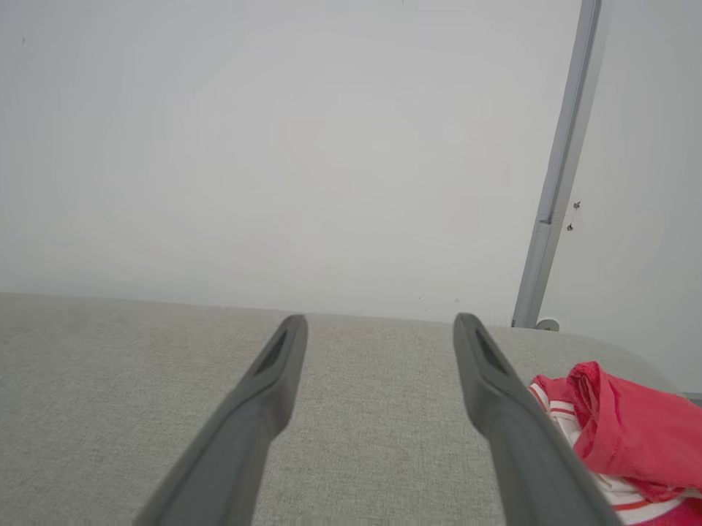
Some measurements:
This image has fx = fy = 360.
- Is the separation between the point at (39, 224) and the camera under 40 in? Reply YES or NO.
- YES
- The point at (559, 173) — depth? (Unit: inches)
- Looks like 22 in.
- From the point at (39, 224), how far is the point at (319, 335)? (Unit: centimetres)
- The distance is about 56 cm.
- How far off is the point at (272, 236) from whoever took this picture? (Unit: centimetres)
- I'd say 60 cm.
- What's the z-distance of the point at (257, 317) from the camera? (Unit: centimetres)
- Around 45 cm.
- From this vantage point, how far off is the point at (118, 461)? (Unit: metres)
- About 0.26 m from the camera.
